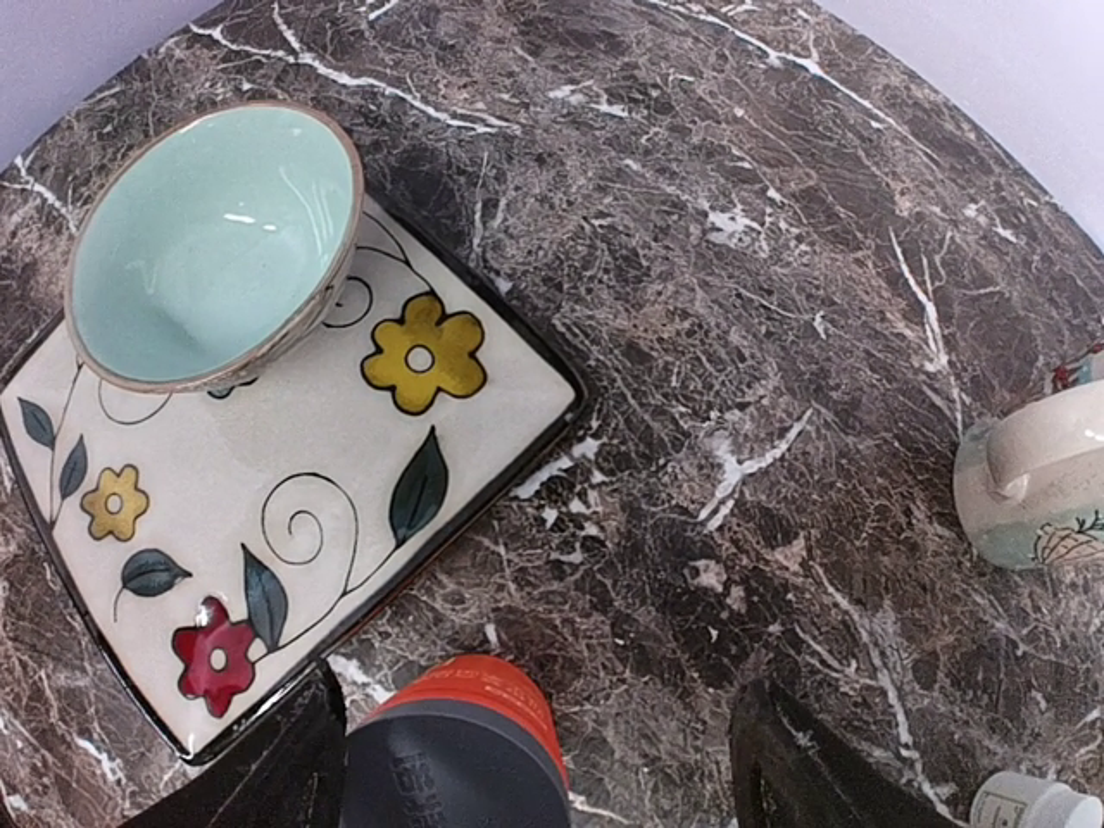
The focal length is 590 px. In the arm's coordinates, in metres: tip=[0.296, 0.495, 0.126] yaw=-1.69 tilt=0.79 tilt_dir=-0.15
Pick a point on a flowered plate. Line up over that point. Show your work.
Flowered plate: at (232, 526)
Going straight down, the gripper lands at: (530, 669)
Offset right in the picture ≈ -0.114 m
Offset up in the picture ≈ 0.045 m
Picture right, in the arm's axes = (cos(yaw), sin(yaw)) = (cos(-1.69), sin(-1.69)) = (-0.119, -0.993)
Picture up, in the arm's axes = (-sin(yaw), cos(yaw)) = (0.993, -0.119)
Move = offset right × picture right + offset up × picture up = -0.114 × (-0.119, -0.993) + 0.045 × (0.993, -0.119) = (0.058, 0.108) m
Goal = tip + move = (0.296, 0.495) + (0.058, 0.108) = (0.354, 0.603) m
Distance to move = √(0.058² + 0.108²) = 0.123 m
Lined up already (within 0.02 m)? 0.123 ≥ 0.02, so no
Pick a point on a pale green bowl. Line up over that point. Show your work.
Pale green bowl: at (213, 250)
Going straight down, the gripper lands at: (530, 669)
Offset right in the picture ≈ -0.129 m
Offset up in the picture ≈ 0.149 m
Picture right, in the arm's axes = (cos(yaw), sin(yaw)) = (cos(-1.69), sin(-1.69)) = (-0.119, -0.993)
Picture up, in the arm's axes = (-sin(yaw), cos(yaw)) = (0.993, -0.119)
Move = offset right × picture right + offset up × picture up = -0.129 × (-0.119, -0.993) + 0.149 × (0.993, -0.119) = (0.163, 0.110) m
Goal = tip + move = (0.296, 0.495) + (0.163, 0.110) = (0.459, 0.605) m
Distance to move = √(0.163² + 0.110²) = 0.197 m
Lined up already (within 0.02 m)? 0.197 ≥ 0.02, so no
